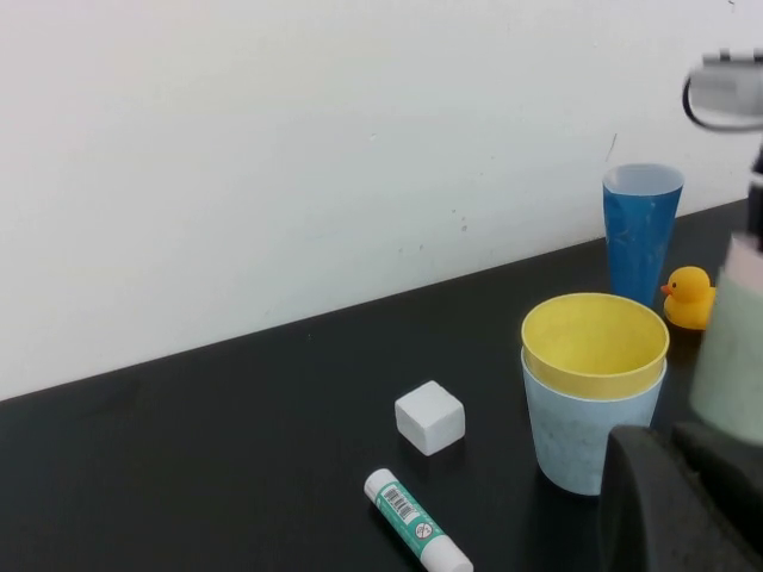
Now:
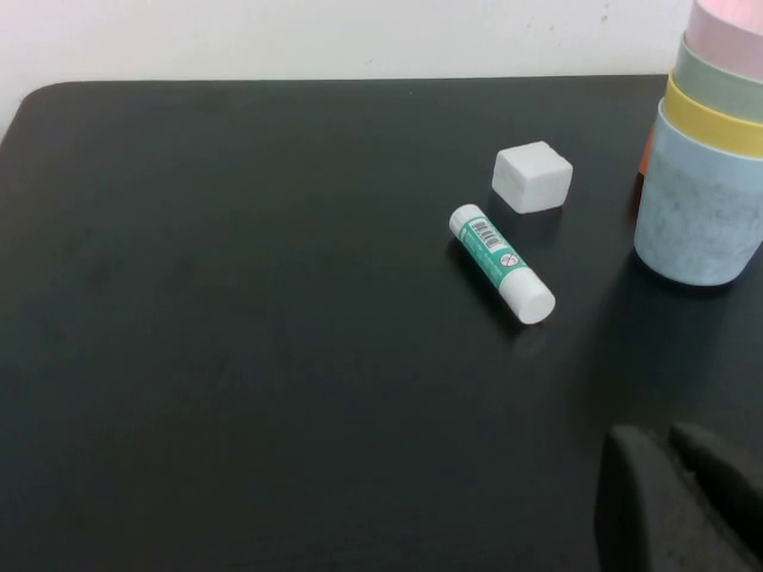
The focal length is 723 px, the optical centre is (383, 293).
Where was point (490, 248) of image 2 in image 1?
[405, 519]
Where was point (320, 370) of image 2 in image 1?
out of view
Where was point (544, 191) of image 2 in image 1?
[443, 431]
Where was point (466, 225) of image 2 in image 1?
[379, 495]
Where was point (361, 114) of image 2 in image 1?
[268, 378]
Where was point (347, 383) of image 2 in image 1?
out of view
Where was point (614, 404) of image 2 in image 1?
out of view
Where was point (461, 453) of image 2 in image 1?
out of view
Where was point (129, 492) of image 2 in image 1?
out of view
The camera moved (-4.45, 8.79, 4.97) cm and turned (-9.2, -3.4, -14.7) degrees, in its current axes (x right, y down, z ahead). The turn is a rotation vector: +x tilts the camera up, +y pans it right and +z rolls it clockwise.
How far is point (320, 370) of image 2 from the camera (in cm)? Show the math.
Match in image 1: out of view, so can't triangulate
Depth by eye ≈ 33.6 cm
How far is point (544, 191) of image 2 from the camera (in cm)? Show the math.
Match in image 1: (443, 431)
Lens distortion: small
Without the rotation = (443, 431) rotated by (9.2, 3.4, 14.7) degrees = (463, 331)
Parallax in y = 331 - 191 = 140 px
Pixels from centre = 331 - 293 = 38 px
Depth = (focal length · move down - pixels from centre · move ahead) / parallax = (723 · 8.79 - 38 · 4.97) / 140 = (6355.17 - 188.86) / 140 = 6166.31 / 140 = 44.0 cm
